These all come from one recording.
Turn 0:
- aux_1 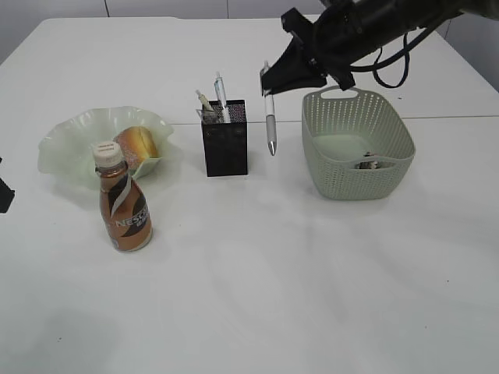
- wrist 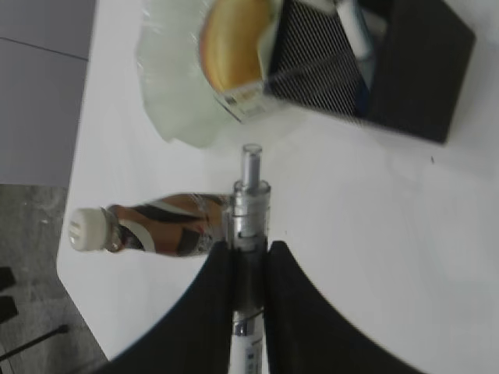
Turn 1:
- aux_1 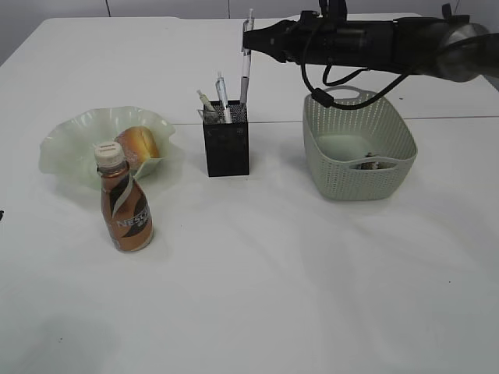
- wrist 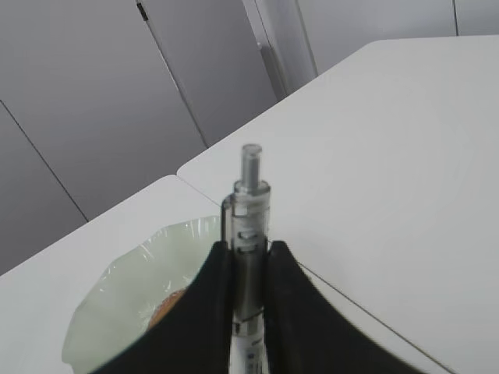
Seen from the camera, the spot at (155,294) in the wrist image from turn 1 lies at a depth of 17.8 inches.
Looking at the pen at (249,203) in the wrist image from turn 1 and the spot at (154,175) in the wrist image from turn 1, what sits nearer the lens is the pen at (249,203) in the wrist image from turn 1.
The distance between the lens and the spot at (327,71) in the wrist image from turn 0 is 9.9 inches.
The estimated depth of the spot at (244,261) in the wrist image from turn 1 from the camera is 4.3 inches.
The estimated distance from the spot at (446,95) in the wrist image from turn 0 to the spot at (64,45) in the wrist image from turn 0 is 41.4 inches.
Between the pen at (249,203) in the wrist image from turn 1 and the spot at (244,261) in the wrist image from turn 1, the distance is 0.7 inches.
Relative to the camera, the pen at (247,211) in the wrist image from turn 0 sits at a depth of 4.0 inches.
